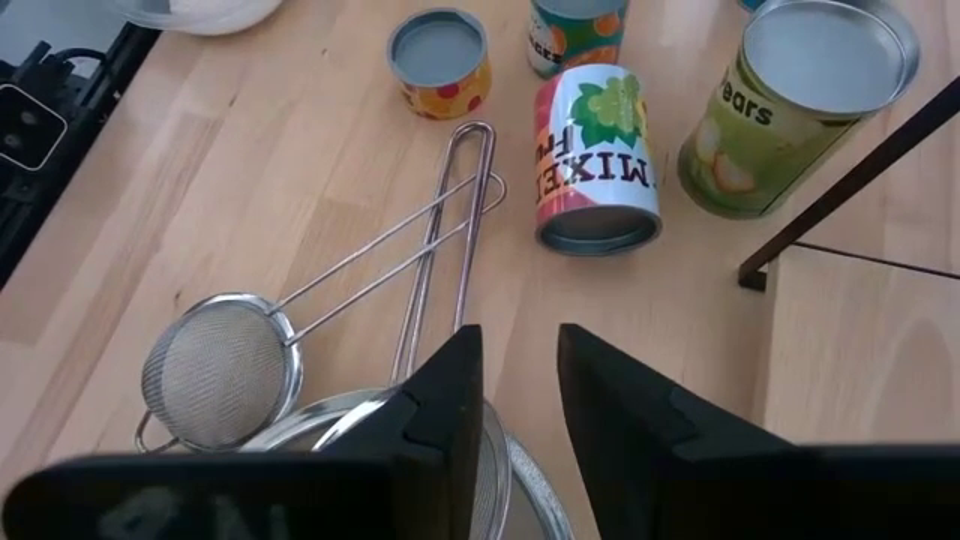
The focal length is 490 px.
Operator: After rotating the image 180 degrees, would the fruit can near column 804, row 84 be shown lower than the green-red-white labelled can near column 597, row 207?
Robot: yes
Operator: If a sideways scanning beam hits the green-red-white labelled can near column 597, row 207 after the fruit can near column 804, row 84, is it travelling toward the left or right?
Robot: left
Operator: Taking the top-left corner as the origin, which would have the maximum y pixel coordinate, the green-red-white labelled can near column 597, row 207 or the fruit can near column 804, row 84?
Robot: the green-red-white labelled can
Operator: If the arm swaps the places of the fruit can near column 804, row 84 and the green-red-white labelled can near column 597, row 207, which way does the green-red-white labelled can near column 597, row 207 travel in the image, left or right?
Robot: right
